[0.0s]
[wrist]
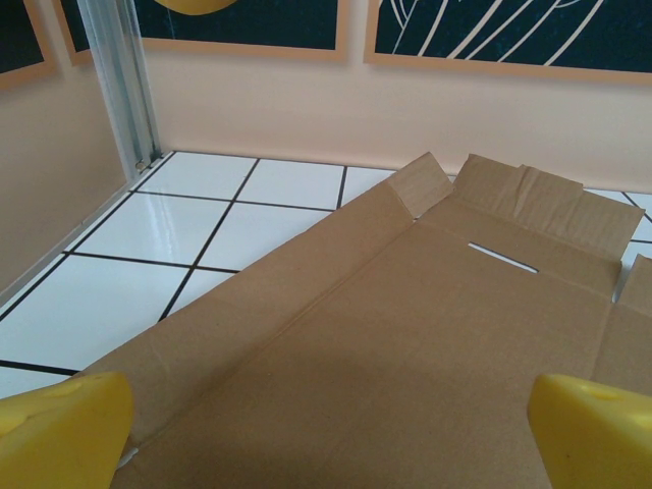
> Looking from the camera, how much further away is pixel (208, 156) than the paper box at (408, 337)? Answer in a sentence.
Relative to the paper box at (408, 337), pixel (208, 156) is further back by 8.1 inches.
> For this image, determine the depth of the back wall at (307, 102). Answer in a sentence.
The z-distance from the camera to the back wall at (307, 102) is 18.0 inches.
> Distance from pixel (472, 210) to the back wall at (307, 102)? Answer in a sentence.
From the back wall at (307, 102) to pixel (472, 210) it is 8.6 inches.
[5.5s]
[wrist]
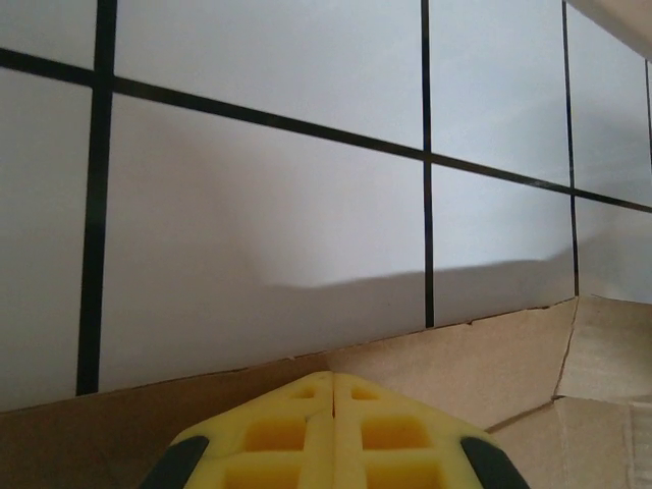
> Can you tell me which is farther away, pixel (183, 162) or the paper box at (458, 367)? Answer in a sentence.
Checking pixel (183, 162) against the paper box at (458, 367), the farther from the camera turns out to be the paper box at (458, 367).
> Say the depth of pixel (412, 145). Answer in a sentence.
Pixel (412, 145) lies at roughly 5.4 inches from the camera.
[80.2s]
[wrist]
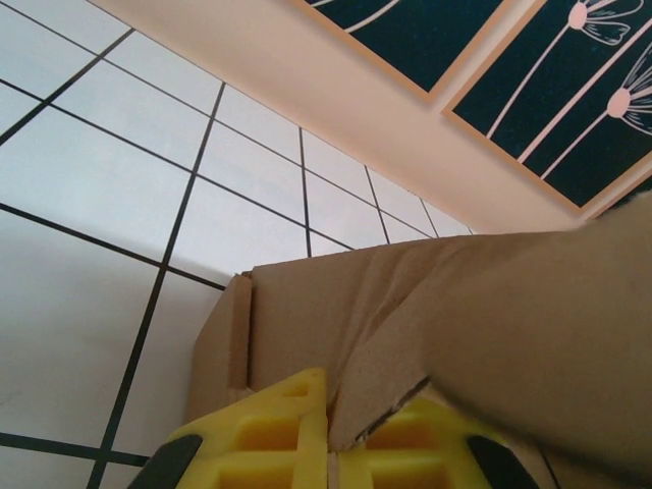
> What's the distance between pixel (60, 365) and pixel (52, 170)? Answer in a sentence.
The real-world distance between pixel (60, 365) and pixel (52, 170) is approximately 4.7 inches.
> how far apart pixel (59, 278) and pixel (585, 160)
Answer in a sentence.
A string stretched from pixel (59, 278) to pixel (585, 160) would measure 26.8 inches.
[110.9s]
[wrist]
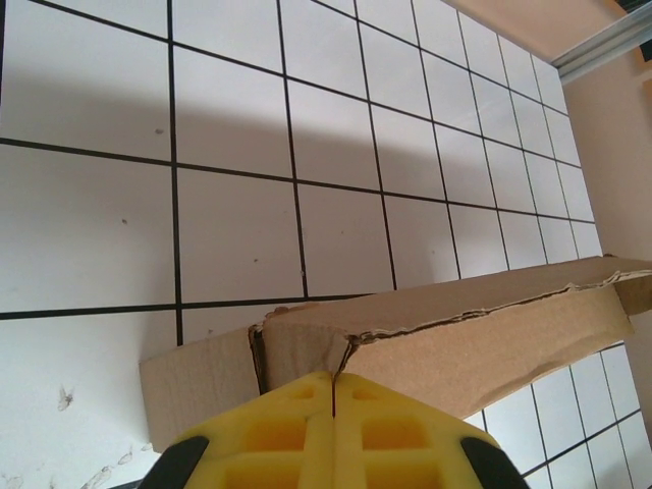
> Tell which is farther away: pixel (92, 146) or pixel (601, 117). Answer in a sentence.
Seen from the camera, of pixel (92, 146) and pixel (601, 117) the further one is pixel (601, 117).
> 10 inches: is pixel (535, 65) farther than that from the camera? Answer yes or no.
yes
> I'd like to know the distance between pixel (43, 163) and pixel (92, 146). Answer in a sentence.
The straight-line distance between pixel (43, 163) and pixel (92, 146) is 1.2 inches.
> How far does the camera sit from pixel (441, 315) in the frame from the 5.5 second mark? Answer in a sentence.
The camera's distance to pixel (441, 315) in the frame from the 5.5 second mark comes out to 5.5 inches.
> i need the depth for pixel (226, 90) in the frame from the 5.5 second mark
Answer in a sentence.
The camera is separated from pixel (226, 90) in the frame from the 5.5 second mark by 4.0 inches.
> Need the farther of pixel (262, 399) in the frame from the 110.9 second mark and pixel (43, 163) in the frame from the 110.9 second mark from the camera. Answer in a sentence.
Out of pixel (262, 399) in the frame from the 110.9 second mark and pixel (43, 163) in the frame from the 110.9 second mark, the one further from the camera is pixel (43, 163) in the frame from the 110.9 second mark.
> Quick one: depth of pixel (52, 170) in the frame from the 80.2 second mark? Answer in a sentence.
Along the camera's viewing axis, pixel (52, 170) in the frame from the 80.2 second mark is 8.7 inches out.
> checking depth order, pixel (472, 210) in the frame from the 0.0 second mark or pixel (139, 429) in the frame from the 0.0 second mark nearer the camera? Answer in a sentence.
Of pixel (472, 210) in the frame from the 0.0 second mark and pixel (139, 429) in the frame from the 0.0 second mark, the shallower in depth is pixel (139, 429) in the frame from the 0.0 second mark.
